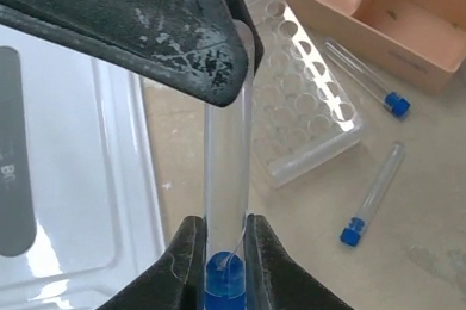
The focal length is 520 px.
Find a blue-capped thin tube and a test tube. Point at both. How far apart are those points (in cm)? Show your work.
Blue-capped thin tube: pixel (227, 121), depth ≈ 13.6 cm
Test tube: pixel (353, 231), depth ≈ 36.4 cm
Offset in the image plane ≈ 10.3 cm
Depth offset = 36.4 − 13.6 = 22.8 cm
Straight-line distance = √(offset in the image plane² + depth offset²) = √(10.3² + 22.8²) = 25.0 cm
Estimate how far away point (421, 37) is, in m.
0.404
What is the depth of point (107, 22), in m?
0.112
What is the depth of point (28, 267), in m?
0.375
